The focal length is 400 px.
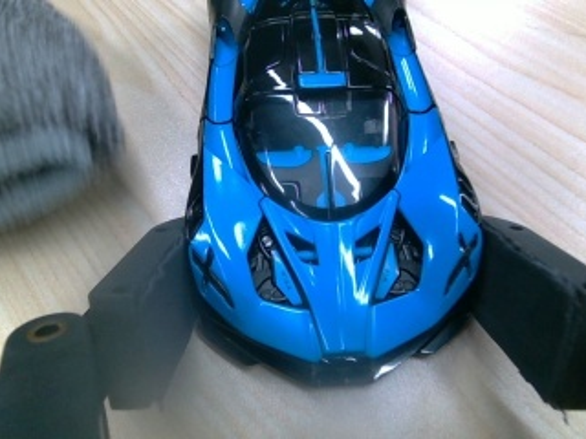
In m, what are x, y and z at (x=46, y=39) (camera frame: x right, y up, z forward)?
(-0.062, 0.045, 0.100)

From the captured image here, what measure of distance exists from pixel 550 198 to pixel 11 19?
6.06 inches

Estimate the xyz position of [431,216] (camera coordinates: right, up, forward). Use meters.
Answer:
(0.029, 0.001, 0.084)

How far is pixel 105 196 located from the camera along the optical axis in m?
0.122

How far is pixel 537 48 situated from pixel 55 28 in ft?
0.540

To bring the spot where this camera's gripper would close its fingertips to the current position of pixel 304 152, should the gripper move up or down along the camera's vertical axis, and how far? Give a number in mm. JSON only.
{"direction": "up", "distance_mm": 21}

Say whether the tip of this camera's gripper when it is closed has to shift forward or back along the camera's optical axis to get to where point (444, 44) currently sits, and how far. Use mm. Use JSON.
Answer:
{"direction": "forward", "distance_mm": 42}

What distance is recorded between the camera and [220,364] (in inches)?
3.80

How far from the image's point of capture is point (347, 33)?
90 mm

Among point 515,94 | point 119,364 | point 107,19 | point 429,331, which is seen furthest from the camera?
point 107,19

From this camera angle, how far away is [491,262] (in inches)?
3.07

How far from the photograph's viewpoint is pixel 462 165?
0.125 m

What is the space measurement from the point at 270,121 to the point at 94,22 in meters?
0.128

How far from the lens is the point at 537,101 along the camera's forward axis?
0.138m

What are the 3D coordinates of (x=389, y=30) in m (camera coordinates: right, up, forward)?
(0.024, 0.047, 0.099)

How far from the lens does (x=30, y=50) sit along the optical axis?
0.097 metres

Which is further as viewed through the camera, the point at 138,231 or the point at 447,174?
the point at 138,231

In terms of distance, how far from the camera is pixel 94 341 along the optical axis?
62 millimetres

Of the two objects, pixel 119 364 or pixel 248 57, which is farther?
pixel 248 57

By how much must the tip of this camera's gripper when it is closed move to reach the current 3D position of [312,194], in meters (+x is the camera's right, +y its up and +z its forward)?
(-0.006, 0.012, -0.020)

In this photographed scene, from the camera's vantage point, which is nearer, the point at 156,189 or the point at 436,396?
the point at 436,396

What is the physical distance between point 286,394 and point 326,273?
0.104 ft

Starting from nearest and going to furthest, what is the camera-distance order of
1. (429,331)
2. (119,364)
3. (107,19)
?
(119,364)
(429,331)
(107,19)

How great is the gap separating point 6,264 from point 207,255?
72 millimetres

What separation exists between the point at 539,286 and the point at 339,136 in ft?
0.152

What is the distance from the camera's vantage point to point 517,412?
0.294 ft

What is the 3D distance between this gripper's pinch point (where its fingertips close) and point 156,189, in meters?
0.056
